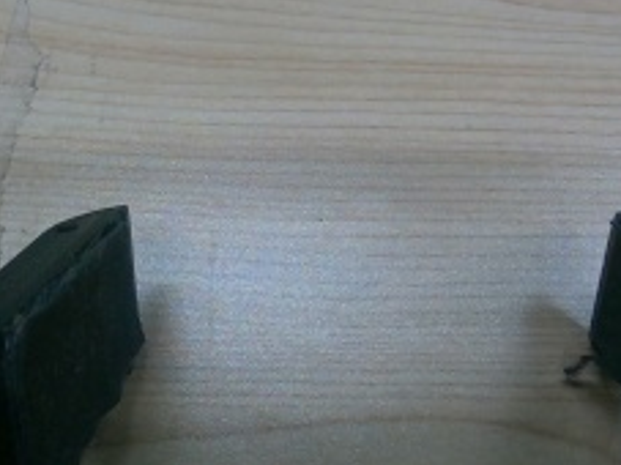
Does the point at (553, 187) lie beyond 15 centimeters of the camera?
No.
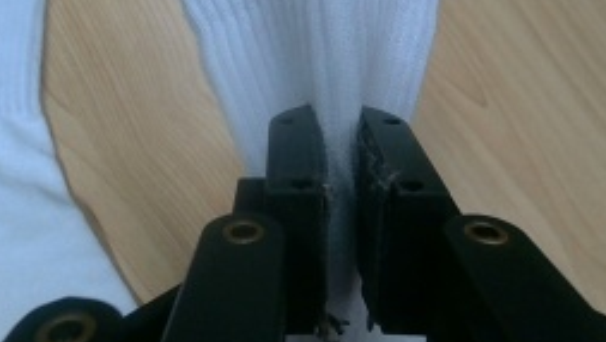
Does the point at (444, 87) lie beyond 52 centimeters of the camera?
No.
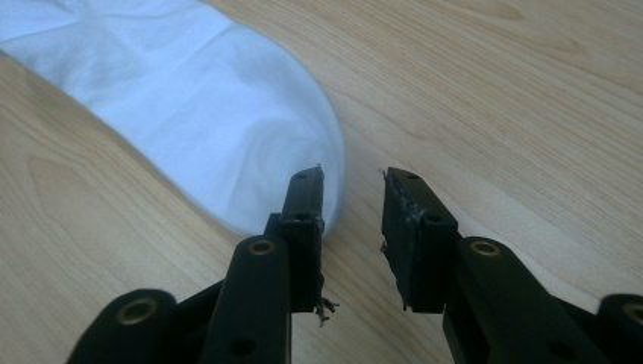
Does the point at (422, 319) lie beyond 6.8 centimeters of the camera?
Yes.
